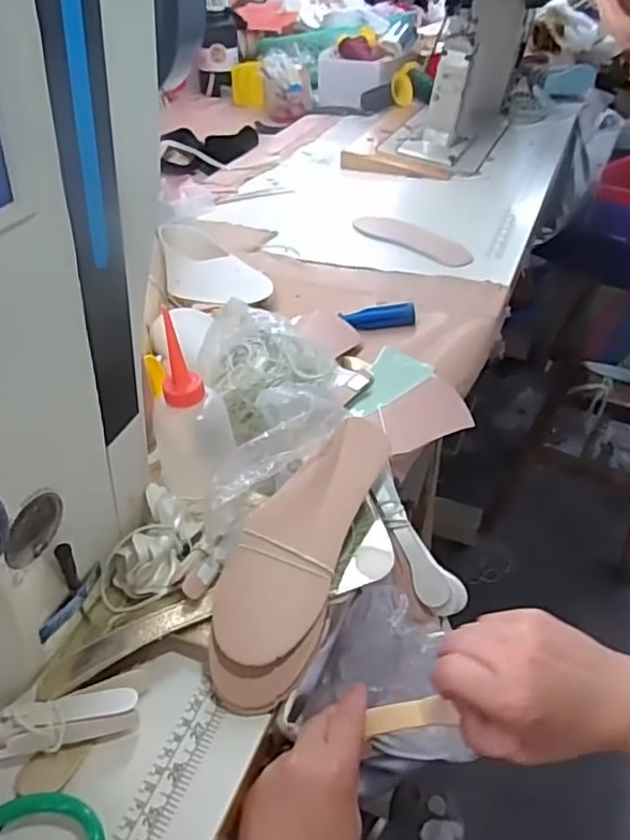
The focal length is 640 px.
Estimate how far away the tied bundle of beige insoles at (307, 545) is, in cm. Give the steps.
Endpoints: (350, 418), (238, 711)
Actual size: about 22.5 cm
Size in the image = sqrt((350 - 238)^2 + (711 - 418)^2) = 314 px
Distance = focal length * actual size / size in the image = 640 * 22.5 / 314 = 45.9 cm
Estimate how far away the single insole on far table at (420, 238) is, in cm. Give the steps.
Endpoints: (357, 218), (473, 261)
Actual size: about 17.3 cm
Size in the image = sqrt((473 - 357)^2 + (261 - 218)^2) = 124 px
Distance = focal length * actual size / size in the image = 640 * 17.3 / 124 = 89.3 cm
